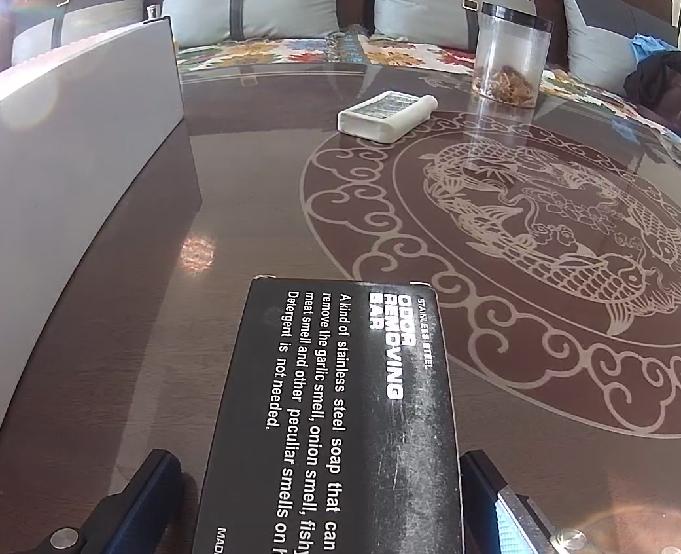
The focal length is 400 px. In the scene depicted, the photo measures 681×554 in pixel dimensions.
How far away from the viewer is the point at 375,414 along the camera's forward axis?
0.296ft

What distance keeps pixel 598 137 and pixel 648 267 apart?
26.5cm

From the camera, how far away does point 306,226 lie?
0.668ft

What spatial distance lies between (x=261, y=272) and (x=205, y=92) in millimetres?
322

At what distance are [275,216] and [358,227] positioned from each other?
0.04 m

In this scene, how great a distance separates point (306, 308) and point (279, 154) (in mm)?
183

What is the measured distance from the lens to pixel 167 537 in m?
0.09

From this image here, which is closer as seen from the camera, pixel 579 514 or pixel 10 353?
pixel 579 514

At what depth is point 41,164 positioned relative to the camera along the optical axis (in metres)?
0.14

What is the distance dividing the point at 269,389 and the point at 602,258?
8.27 inches

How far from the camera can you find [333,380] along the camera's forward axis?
97mm

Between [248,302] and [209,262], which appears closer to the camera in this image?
[248,302]

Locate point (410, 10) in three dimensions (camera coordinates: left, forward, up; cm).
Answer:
(-21.7, 99.8, 80.4)

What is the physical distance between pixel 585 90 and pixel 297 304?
1.28 metres

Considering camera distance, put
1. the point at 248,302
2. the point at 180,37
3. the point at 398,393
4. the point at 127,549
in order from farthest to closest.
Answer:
the point at 180,37 > the point at 248,302 > the point at 398,393 > the point at 127,549

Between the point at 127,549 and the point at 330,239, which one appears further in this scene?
the point at 330,239

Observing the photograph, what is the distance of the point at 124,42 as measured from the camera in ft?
0.67

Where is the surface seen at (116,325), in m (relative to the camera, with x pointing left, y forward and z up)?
(0.095, 0.152, -0.018)

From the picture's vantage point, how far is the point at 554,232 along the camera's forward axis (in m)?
0.22

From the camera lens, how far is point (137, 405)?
0.12 meters

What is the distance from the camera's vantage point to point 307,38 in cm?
102.5

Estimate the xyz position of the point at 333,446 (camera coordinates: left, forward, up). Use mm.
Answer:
(1, 84, -37)

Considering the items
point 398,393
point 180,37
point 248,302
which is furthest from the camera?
point 180,37
